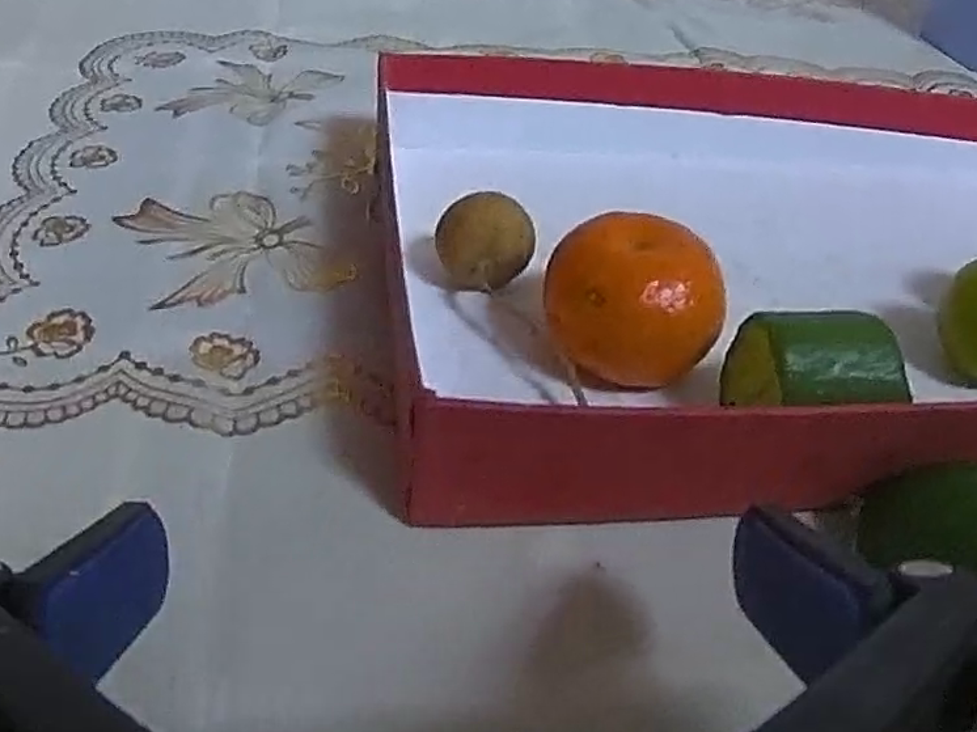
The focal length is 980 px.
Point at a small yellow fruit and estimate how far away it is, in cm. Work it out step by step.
Position in the image: (483, 232)
Endpoints: (441, 263), (529, 219)
Size in the image = √((529 − 441)² + (263 − 219)²) = 98 px
True size ≈ 2.6 cm
Depth = focal length × true size / size in the image = 980 × 2.6 / 98 = 26.0 cm
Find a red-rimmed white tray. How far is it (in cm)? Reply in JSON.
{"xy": [825, 197], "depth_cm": 33.9}
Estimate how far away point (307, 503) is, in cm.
19.5
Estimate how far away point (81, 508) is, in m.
0.186
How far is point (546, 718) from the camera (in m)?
0.155
